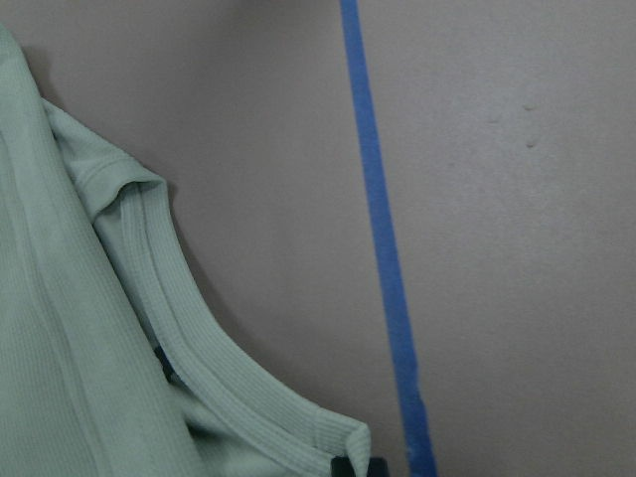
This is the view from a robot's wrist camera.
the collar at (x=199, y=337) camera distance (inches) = 8.2
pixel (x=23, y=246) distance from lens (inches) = 9.5
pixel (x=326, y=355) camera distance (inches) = 7.8
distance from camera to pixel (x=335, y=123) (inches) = 9.7
